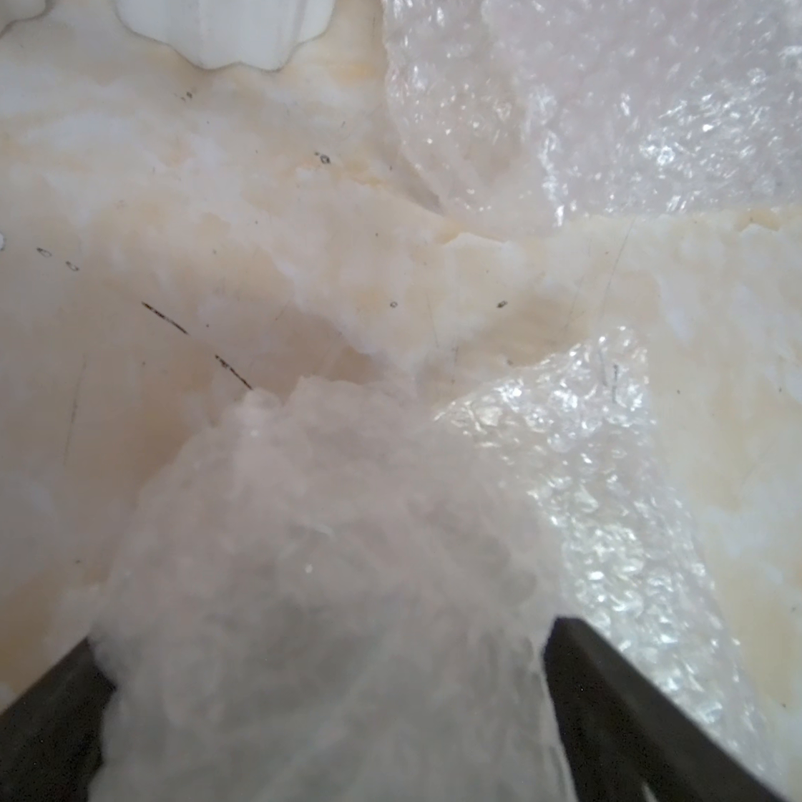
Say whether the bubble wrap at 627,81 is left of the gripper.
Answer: Nope.
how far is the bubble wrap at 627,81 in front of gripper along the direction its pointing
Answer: About 8.8cm.
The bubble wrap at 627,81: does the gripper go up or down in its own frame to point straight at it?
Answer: Up.
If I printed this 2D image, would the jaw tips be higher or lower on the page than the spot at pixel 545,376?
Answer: Lower.
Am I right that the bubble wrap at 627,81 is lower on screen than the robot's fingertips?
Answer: Nope.
